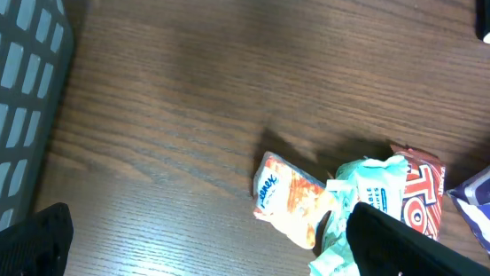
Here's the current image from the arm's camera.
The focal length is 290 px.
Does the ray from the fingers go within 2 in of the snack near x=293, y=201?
No.
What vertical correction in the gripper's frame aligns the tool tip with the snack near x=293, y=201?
Down by 3.1 in.
